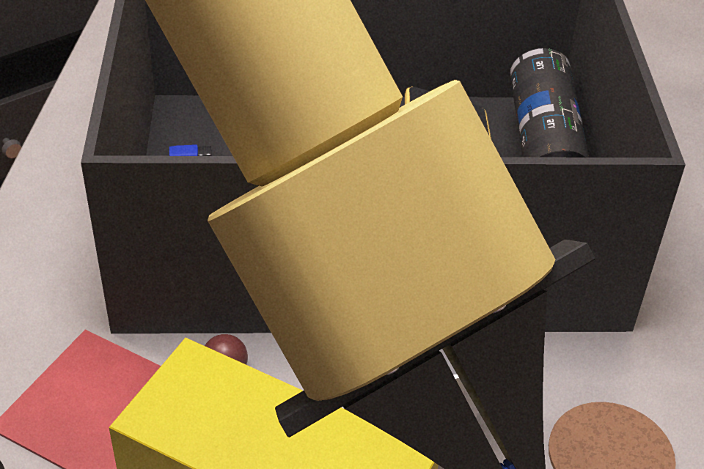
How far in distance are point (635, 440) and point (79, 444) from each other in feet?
1.271

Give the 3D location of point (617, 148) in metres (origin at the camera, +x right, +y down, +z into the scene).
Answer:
(0.209, -0.068, 0.886)

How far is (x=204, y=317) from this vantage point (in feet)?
2.763

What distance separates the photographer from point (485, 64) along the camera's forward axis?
3.438 ft

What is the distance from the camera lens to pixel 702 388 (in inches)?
32.81

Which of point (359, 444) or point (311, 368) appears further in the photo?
point (359, 444)

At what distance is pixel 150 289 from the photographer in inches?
32.25

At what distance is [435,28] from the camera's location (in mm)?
1018

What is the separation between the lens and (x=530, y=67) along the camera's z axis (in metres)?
0.969

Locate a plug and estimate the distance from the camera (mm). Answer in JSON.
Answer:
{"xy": [190, 150], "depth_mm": 990}

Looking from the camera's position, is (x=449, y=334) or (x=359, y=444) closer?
(x=449, y=334)

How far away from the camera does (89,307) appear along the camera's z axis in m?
0.870

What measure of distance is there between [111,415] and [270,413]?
0.158 m

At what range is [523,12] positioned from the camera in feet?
3.311

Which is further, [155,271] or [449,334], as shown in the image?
[155,271]

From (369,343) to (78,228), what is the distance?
674mm

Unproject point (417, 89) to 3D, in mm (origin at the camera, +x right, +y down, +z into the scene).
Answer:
(57, -125, 975)

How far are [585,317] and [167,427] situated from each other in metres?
0.343
